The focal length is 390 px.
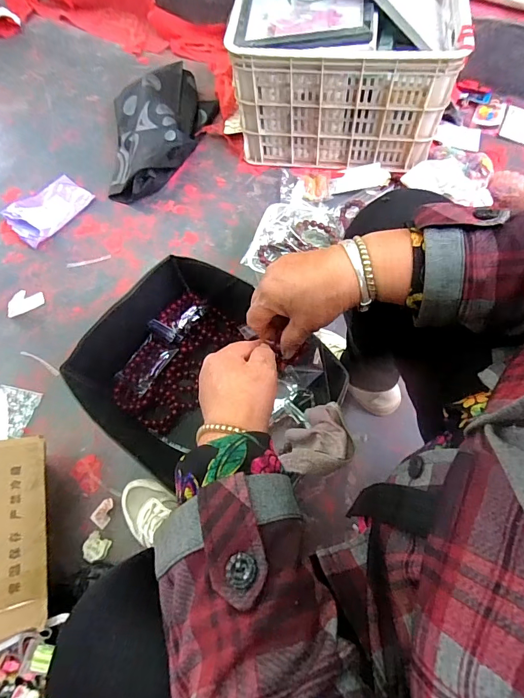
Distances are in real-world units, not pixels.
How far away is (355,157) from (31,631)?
114.5 cm

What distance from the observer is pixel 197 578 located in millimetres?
241

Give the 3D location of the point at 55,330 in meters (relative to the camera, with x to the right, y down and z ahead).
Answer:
(-0.469, -0.046, 0.904)

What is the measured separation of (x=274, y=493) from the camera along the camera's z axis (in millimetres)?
266

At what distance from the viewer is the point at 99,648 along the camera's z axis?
0.28m

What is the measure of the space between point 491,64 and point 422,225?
3.631 feet

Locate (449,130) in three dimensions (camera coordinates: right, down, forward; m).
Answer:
(0.512, -0.600, 1.021)

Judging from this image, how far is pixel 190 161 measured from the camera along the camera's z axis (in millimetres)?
1103

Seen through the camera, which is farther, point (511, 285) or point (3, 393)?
point (3, 393)

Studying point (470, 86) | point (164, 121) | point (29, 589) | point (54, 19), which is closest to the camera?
point (29, 589)

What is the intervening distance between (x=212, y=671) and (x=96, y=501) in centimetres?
62.3

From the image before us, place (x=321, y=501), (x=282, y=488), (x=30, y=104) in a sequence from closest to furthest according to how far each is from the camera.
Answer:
(x=282, y=488), (x=321, y=501), (x=30, y=104)

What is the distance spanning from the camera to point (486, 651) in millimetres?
166

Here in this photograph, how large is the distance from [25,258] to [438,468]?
42.29 inches

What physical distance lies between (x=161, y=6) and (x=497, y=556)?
1762mm

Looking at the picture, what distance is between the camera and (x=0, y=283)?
0.98 m

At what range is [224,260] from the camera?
94.6 centimetres

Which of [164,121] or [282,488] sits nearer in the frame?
[282,488]

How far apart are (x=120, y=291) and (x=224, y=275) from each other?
1.157 feet

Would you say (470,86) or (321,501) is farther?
(470,86)

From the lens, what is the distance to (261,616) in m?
0.22

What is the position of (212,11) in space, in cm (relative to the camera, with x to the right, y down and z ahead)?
(-16.8, -115.1, 126.8)

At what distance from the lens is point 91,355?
2.541 ft
